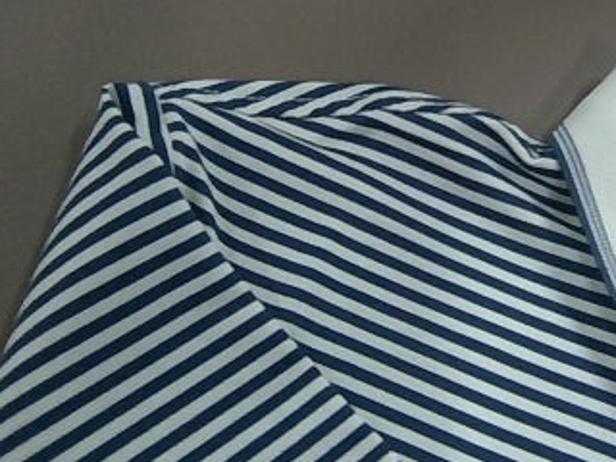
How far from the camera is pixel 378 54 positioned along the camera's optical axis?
0.261 m

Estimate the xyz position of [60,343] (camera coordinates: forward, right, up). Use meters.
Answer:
(0.219, -0.057, -0.026)

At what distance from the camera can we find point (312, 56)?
10.21 inches

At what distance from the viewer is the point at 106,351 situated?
0.219 metres

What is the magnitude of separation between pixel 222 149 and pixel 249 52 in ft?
0.112

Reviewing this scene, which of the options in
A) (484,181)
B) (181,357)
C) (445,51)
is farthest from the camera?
(445,51)

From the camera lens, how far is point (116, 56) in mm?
253

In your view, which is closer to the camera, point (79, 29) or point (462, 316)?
point (462, 316)

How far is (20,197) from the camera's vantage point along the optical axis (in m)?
0.236

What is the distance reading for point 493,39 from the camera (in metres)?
0.268

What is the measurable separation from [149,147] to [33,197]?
0.032m

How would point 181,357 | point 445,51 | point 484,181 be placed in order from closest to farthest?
point 181,357, point 484,181, point 445,51

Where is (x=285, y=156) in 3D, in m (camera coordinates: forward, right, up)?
(0.242, -0.006, 0.020)

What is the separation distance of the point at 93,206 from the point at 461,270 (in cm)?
9.5

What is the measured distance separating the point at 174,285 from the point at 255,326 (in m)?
0.022

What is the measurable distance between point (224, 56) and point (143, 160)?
0.044m

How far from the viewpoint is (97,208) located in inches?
8.99

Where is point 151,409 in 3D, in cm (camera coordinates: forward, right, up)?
(21.7, -3.6, -4.1)

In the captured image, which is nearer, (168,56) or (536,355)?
(536,355)

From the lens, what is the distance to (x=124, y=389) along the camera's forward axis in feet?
0.713

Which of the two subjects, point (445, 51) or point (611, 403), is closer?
point (611, 403)

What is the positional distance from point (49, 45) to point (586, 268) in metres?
0.159

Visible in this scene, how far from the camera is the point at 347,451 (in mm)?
218
